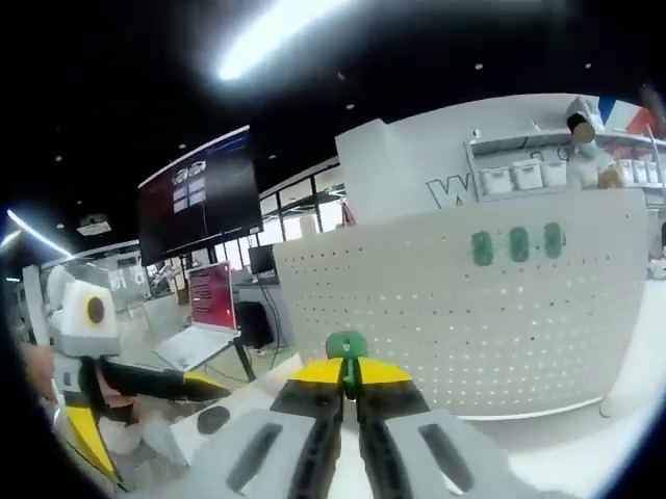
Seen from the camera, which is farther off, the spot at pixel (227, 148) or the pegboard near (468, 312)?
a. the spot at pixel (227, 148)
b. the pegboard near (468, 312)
a
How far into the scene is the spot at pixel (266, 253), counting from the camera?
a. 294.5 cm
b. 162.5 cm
a
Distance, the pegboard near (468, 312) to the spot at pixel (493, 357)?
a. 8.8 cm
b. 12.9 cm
a
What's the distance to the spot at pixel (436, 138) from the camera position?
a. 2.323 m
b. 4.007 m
a
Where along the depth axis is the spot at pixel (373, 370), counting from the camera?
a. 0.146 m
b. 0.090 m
b
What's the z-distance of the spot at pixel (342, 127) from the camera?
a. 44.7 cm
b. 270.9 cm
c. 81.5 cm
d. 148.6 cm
b
